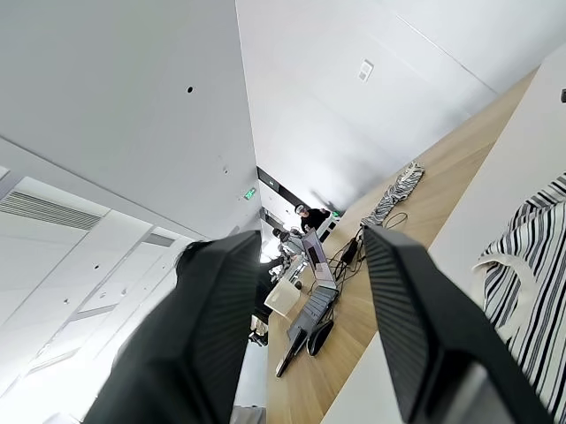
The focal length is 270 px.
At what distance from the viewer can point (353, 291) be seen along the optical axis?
0.795 meters

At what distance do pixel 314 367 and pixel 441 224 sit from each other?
1.489 feet

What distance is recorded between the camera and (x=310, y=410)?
0.545 meters

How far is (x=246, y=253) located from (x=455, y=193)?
0.681 metres

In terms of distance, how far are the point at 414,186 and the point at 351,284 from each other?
42.1 cm

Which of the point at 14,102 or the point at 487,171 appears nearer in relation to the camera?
the point at 487,171

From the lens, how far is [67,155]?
133.4cm

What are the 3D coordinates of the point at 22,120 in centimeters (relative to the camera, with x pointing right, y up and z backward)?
(-111.0, 43.3, -108.0)

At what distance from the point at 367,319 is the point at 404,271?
592mm

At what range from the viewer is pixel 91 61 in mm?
1142

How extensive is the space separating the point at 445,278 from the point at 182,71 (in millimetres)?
1885

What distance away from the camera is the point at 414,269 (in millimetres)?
68

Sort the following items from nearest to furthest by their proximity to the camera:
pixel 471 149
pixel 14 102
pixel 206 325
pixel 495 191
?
pixel 206 325 → pixel 495 191 → pixel 471 149 → pixel 14 102

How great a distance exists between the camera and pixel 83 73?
1153mm

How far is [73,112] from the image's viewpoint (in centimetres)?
123.0

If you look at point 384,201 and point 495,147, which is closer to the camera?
point 495,147

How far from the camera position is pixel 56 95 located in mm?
1121

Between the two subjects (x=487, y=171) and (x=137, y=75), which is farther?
(x=137, y=75)

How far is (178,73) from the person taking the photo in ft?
5.093

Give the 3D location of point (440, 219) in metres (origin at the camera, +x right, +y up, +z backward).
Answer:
(0.335, 0.015, -0.610)

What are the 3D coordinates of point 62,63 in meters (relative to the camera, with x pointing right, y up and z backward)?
(-0.924, 0.652, -1.057)

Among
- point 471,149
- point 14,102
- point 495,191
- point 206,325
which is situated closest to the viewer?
point 206,325
